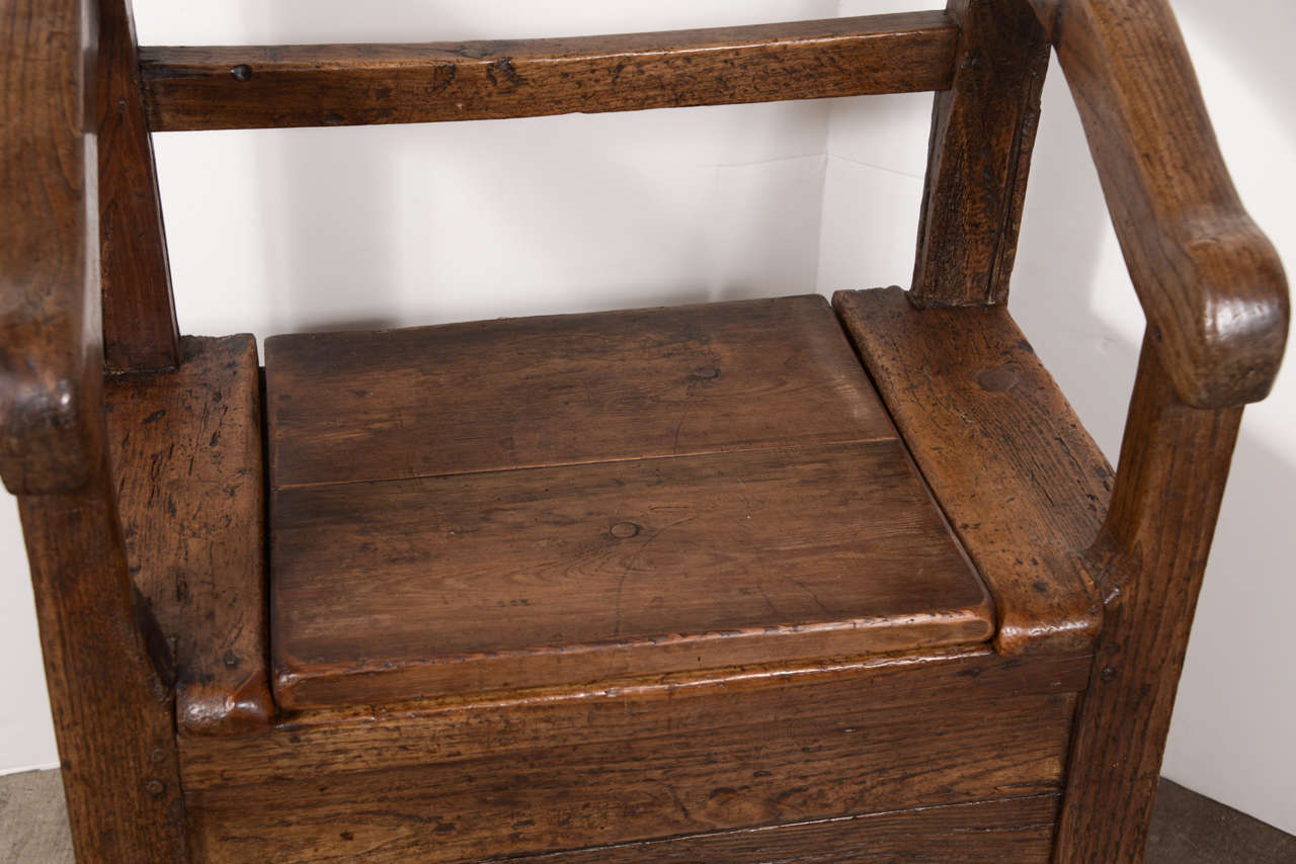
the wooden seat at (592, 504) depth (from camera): 1166mm
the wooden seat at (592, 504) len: 350mm
